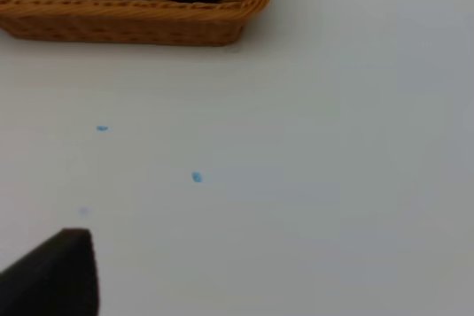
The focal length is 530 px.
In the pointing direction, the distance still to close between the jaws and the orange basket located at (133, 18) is 39 centimeters.
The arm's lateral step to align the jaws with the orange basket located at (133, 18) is 14 centimeters left.
